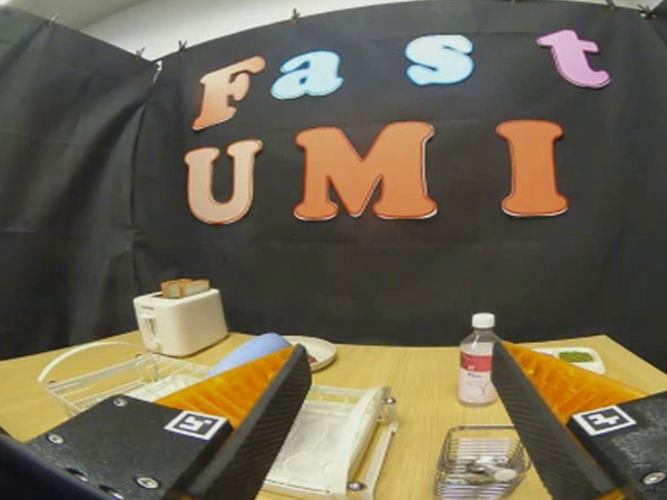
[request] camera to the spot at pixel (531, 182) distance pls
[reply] About 680 millimeters.
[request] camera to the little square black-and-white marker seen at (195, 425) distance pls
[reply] About 78 millimeters.
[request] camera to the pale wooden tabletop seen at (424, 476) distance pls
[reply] About 323 millimeters.
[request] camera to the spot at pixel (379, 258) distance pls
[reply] About 795 millimeters.
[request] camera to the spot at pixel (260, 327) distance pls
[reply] About 905 millimeters.
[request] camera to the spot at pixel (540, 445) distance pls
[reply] About 78 millimeters.
